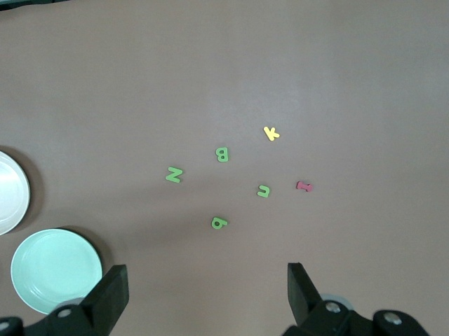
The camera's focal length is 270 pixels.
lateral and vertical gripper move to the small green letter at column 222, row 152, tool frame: 7 millimeters right and 46 millimeters up
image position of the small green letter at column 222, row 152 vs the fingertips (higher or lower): higher
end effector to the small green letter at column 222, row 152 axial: 435 millimeters
